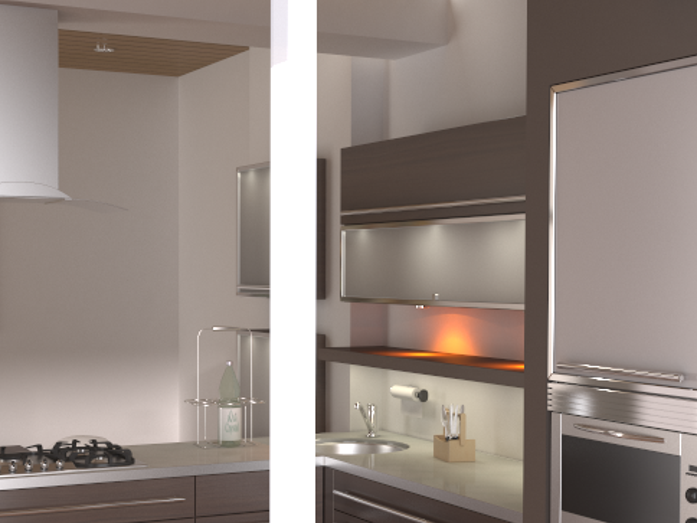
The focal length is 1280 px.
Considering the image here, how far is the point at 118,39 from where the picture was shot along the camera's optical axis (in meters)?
6.31

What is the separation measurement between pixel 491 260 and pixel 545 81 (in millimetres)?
861

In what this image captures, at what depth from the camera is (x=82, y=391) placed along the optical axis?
284 inches

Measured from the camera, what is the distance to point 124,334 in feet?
24.1

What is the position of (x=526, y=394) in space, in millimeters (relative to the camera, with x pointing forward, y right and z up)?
(3404, 476, -355)

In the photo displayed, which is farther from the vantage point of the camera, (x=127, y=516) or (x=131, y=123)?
(x=131, y=123)

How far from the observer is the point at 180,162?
7469mm

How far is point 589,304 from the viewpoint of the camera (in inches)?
125

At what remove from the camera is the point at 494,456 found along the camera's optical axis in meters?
4.57

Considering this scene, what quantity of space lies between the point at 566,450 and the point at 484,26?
6.41ft

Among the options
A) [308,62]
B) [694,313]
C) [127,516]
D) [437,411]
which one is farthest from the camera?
[437,411]

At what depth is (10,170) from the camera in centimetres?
420

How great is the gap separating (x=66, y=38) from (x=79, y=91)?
97 cm

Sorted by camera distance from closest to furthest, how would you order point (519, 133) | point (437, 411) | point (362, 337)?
point (519, 133)
point (437, 411)
point (362, 337)

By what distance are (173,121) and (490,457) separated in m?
3.65

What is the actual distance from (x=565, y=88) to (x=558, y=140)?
133mm

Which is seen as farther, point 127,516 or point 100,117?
point 100,117

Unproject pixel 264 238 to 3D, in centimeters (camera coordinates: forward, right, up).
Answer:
(565, -37, 10)

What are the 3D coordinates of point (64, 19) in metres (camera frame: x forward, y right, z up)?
(4.43, -0.98, 0.83)

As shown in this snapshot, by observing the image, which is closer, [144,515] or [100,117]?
[144,515]

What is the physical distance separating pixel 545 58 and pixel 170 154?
440 cm

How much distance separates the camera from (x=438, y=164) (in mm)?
4352

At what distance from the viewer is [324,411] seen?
17.9 feet
